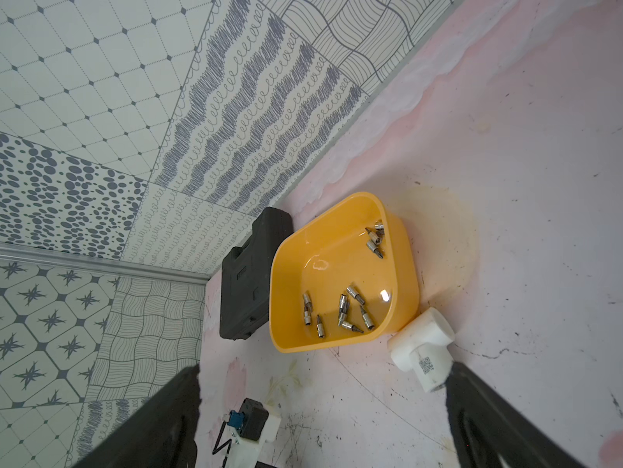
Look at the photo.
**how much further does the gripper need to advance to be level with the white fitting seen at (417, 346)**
Around 0.12m

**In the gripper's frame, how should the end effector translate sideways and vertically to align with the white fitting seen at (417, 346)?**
Right 0.09m; down 0.12m

